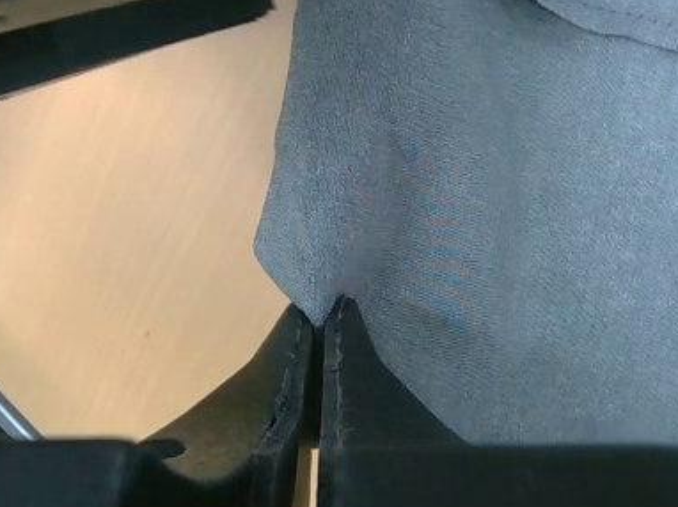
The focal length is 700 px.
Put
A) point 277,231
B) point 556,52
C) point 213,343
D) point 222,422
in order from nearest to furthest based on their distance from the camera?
1. point 222,422
2. point 277,231
3. point 556,52
4. point 213,343

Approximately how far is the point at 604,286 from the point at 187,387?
0.578 feet

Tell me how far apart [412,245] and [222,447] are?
0.097m

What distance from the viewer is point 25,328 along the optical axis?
324mm

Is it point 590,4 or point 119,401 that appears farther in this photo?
point 119,401

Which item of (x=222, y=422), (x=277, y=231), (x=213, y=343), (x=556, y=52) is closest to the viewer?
(x=222, y=422)

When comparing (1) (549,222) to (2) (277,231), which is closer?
(2) (277,231)

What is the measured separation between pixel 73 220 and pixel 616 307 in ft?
0.733

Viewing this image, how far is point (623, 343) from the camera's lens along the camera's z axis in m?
0.170

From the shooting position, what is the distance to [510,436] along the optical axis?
6.96 inches

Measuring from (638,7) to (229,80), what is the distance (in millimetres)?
139

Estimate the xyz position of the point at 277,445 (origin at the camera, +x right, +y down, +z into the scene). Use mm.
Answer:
(-7, 21, 76)

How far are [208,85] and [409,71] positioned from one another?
0.119m

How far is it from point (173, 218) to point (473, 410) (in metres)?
0.148

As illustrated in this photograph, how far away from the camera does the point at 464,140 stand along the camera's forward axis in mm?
163

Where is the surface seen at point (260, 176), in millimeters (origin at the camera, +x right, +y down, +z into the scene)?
(-28, -28, 251)

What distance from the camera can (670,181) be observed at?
0.543 ft

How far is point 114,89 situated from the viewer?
275mm

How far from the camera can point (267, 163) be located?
0.814 ft

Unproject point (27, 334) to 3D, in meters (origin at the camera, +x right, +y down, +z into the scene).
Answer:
(-0.143, 0.037, 0.324)

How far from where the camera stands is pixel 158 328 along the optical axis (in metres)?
0.286

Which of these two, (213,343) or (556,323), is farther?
(213,343)

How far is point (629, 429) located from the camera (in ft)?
0.571
